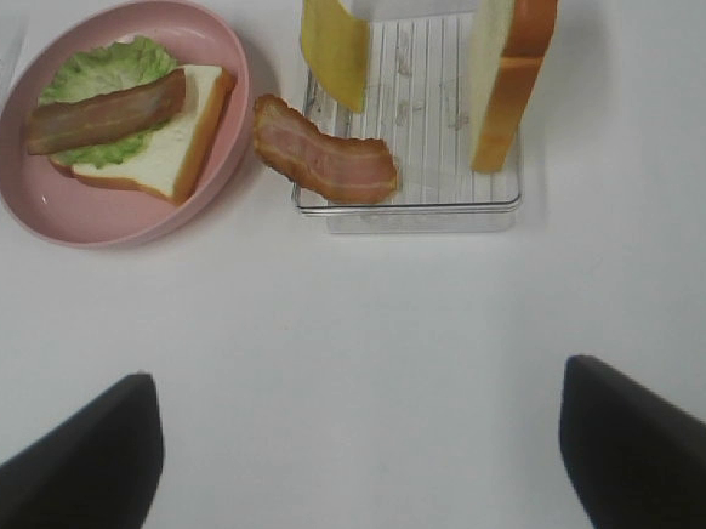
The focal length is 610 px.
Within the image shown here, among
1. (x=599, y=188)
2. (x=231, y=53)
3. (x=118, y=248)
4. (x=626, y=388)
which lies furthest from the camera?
(x=231, y=53)

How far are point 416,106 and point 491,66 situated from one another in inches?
4.29

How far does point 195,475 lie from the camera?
369mm

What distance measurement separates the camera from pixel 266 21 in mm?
478

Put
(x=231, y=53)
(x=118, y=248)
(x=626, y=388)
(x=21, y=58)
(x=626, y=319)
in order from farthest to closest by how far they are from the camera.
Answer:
1. (x=21, y=58)
2. (x=231, y=53)
3. (x=118, y=248)
4. (x=626, y=319)
5. (x=626, y=388)

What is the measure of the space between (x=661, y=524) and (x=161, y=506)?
1.109ft

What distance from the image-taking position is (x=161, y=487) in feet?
1.218

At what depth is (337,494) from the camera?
1.140ft

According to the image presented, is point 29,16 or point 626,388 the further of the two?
point 29,16

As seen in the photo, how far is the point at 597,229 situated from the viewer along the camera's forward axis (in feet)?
1.199

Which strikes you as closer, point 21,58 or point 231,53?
point 231,53

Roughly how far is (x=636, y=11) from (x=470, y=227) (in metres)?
0.193

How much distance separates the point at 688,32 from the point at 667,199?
12.2cm

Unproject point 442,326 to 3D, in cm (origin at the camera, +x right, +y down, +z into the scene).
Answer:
(5.4, 3.8, 36.6)

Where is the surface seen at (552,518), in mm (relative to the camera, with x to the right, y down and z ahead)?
(103, 131, 320)

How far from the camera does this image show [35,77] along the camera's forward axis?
47.7 centimetres

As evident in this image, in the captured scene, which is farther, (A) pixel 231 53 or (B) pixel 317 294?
(A) pixel 231 53

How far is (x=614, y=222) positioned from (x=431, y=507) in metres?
0.196

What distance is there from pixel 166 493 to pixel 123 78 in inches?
11.66

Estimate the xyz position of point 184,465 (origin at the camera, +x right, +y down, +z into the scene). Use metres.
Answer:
(-0.102, 0.121, 0.372)

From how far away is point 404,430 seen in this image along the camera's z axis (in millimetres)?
351

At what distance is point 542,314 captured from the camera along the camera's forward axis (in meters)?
0.356

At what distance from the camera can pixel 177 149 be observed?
42.2 cm
